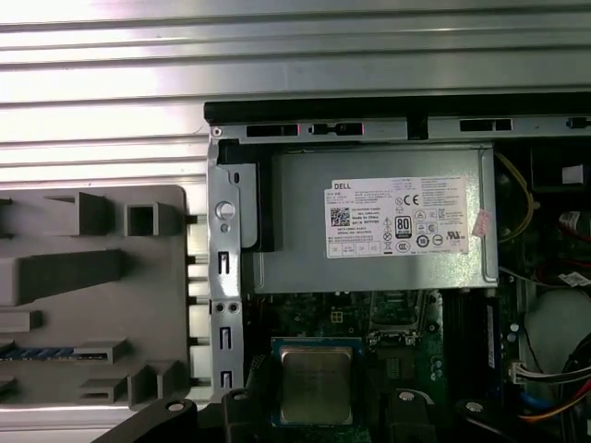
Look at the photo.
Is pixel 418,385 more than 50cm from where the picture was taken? no
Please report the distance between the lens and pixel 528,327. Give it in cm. 35cm
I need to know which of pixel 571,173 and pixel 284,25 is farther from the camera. pixel 284,25
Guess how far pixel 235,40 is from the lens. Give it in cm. 36cm
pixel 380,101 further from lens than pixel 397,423 yes
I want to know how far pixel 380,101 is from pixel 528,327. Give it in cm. 29cm
